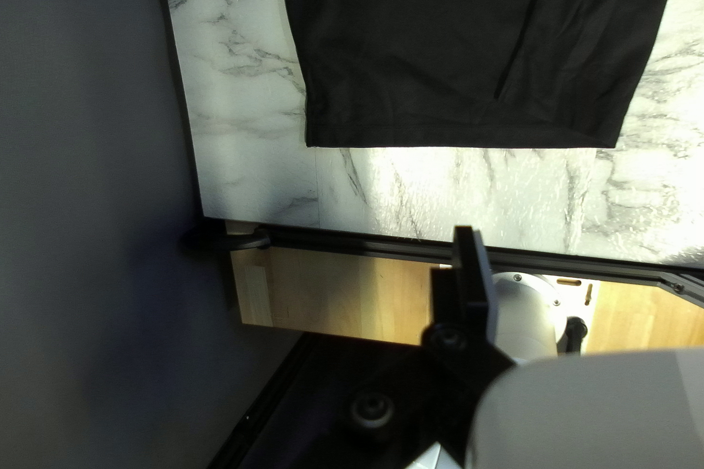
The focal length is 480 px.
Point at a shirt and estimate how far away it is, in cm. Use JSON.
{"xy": [464, 80], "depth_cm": 49.3}
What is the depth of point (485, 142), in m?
0.515
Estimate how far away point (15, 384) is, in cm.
41.6
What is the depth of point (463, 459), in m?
0.101
